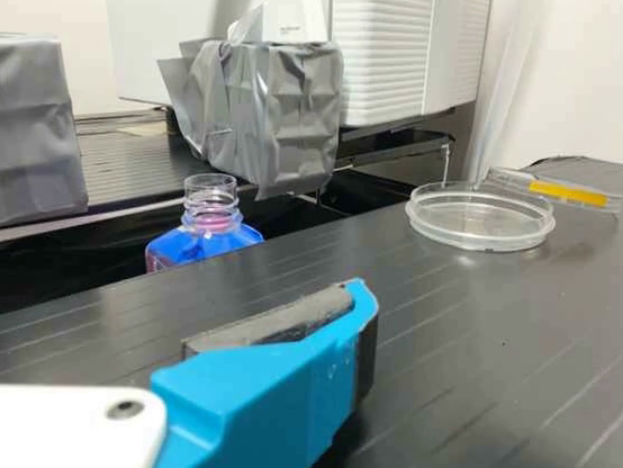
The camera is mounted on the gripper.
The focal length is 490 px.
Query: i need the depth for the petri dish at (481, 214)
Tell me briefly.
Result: Relative to the camera, the petri dish at (481, 214) sits at a depth of 35.5 centimeters.
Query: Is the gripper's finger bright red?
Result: No, it's blue.
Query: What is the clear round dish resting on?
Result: The clear round dish is resting on the black surface.
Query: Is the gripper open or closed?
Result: The gripper looks closed, though its fingers are only partly in view.
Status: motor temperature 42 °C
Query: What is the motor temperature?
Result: The motor temperature is 42 °C.
